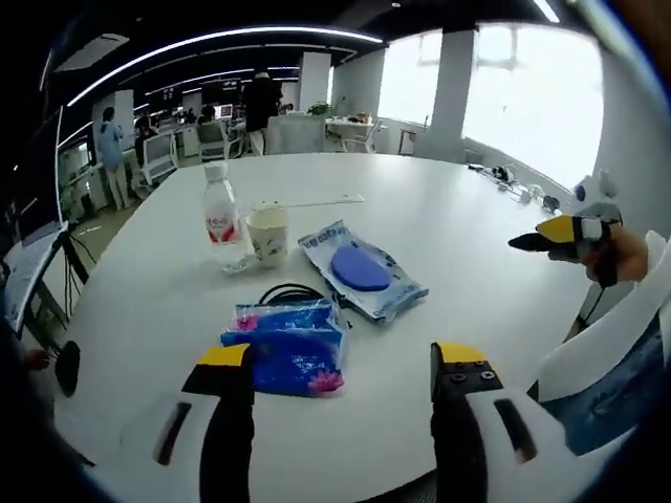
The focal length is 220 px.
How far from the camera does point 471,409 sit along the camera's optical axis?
0.049 m

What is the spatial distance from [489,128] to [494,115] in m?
0.184

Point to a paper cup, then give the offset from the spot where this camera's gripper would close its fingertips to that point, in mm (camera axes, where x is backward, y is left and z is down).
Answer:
[266,233], offset (-183, 107, -73)

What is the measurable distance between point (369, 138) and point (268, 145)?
66.59 inches

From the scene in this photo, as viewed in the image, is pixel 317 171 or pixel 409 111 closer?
pixel 317 171

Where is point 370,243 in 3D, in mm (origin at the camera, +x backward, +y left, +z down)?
(-436, -56, -10)

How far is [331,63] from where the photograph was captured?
15.912 feet

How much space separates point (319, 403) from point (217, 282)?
0.242 metres

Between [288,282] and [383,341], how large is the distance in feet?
0.546

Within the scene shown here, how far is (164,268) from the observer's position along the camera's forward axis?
1.046ft

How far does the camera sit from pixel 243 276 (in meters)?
0.333

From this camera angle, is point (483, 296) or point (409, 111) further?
point (409, 111)

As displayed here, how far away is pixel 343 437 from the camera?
0.161 meters

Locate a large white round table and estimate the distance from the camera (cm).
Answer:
[482,252], 44.9 cm

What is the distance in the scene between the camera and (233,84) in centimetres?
236.9

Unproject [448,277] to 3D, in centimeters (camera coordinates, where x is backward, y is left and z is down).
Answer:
(-37.1, -19.4, 5.2)

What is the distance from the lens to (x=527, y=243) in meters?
0.237

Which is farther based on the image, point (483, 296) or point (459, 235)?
point (459, 235)

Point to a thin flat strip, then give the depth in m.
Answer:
(320, 199), 0.584 m

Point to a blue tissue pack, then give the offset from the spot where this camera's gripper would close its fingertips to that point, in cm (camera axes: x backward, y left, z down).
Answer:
(285, 350), offset (-9.0, 5.8, 5.8)

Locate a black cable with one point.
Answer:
(290,291)

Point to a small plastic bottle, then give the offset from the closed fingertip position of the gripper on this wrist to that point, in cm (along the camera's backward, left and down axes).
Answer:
(220, 214), offset (-14.7, 16.6, -9.8)

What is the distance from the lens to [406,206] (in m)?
0.596
